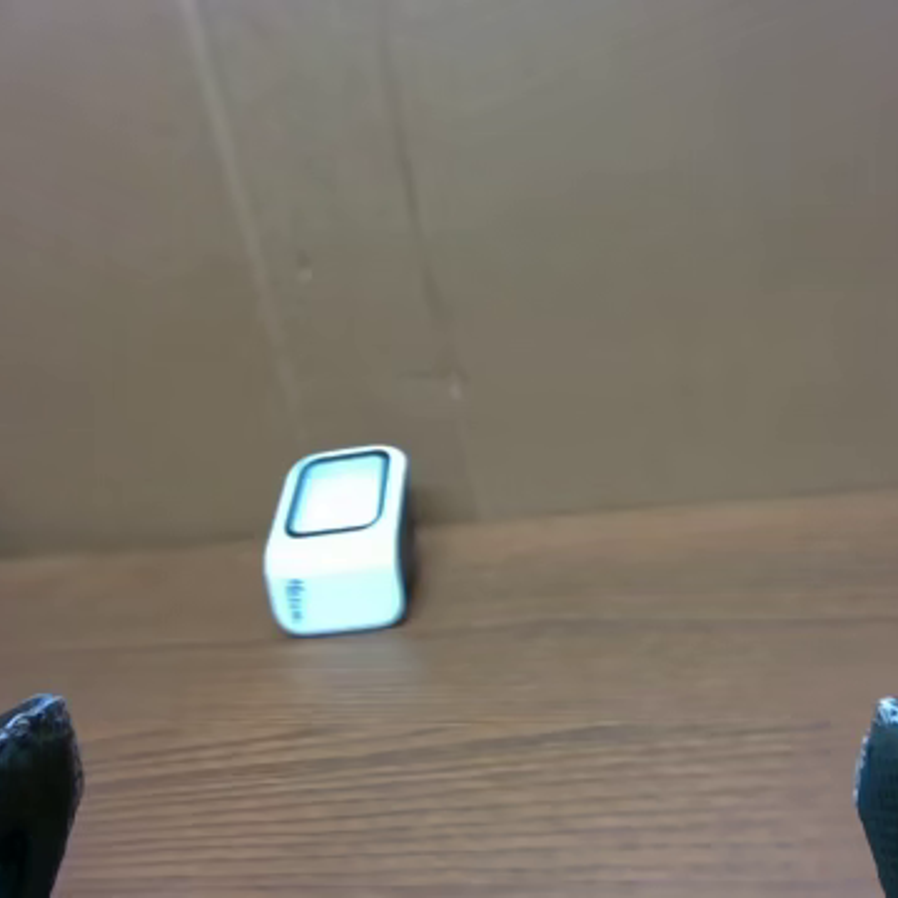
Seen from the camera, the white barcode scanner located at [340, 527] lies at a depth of 551 millimeters.
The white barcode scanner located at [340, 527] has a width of 93 millimeters.
